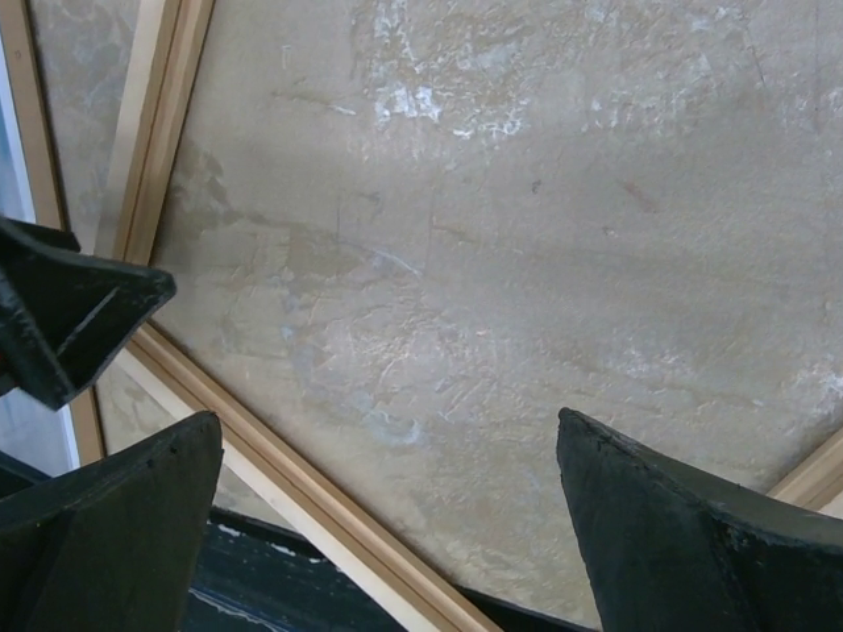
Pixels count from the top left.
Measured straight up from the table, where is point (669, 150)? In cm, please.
0
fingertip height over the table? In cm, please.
10
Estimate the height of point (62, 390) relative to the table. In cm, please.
9
